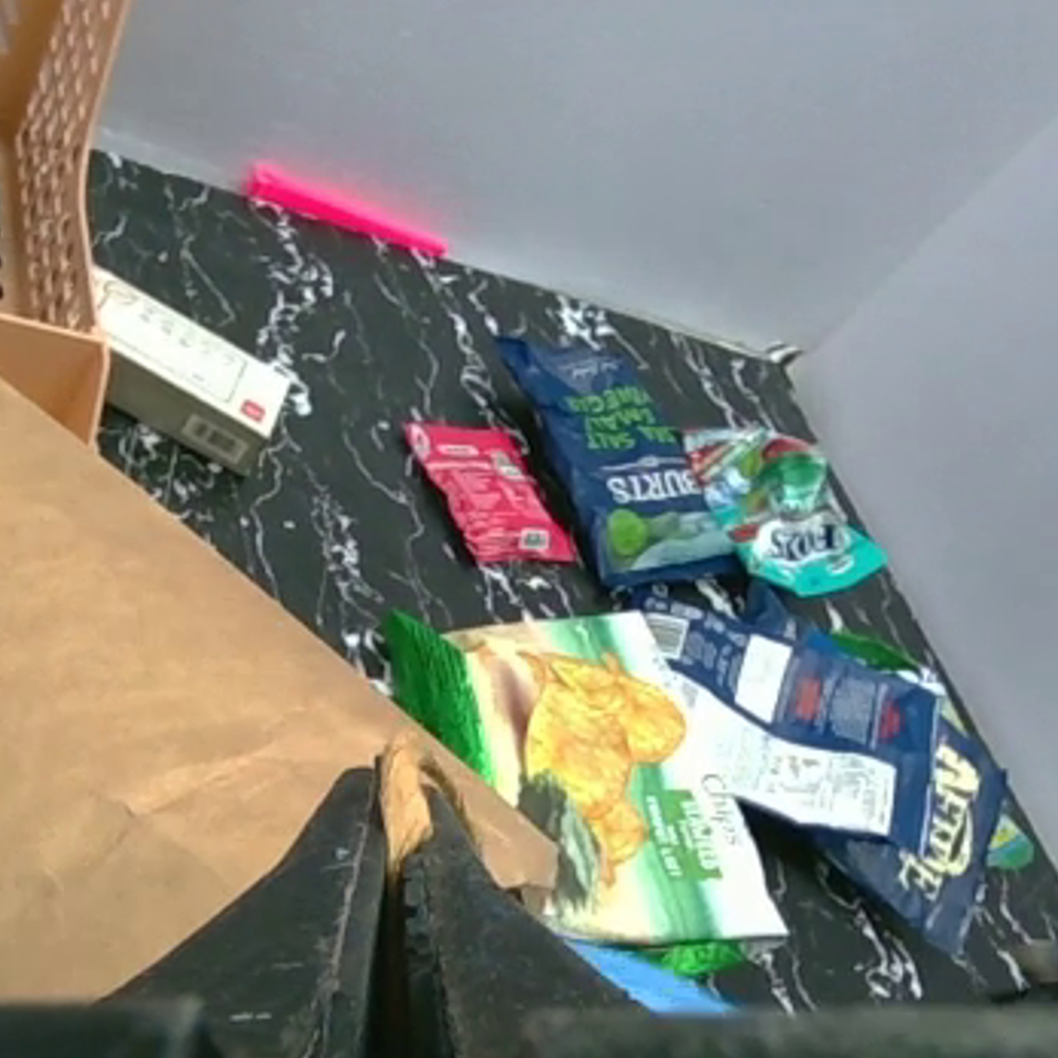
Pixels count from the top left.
The width of the green packet near [766, 480] is 8.4 centimeters.
Along its longest axis, the green packet near [766, 480] measures 13.7 centimeters.
